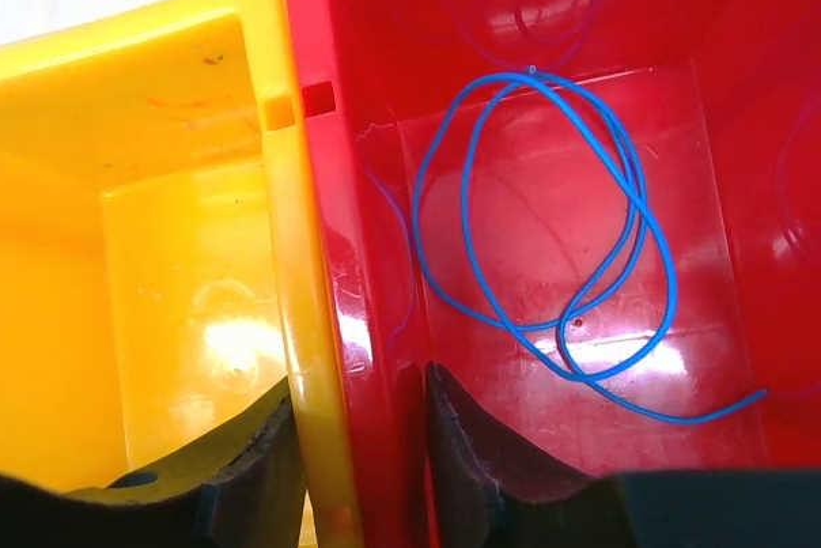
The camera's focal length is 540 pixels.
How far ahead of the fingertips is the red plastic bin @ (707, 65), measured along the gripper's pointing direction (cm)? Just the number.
8.5
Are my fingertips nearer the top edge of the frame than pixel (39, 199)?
no
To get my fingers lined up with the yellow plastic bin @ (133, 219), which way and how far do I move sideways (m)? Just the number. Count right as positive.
-0.092
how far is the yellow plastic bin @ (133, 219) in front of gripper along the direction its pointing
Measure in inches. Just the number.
3.0
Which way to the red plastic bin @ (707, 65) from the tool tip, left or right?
right
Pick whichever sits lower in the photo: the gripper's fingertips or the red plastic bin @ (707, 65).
the gripper's fingertips
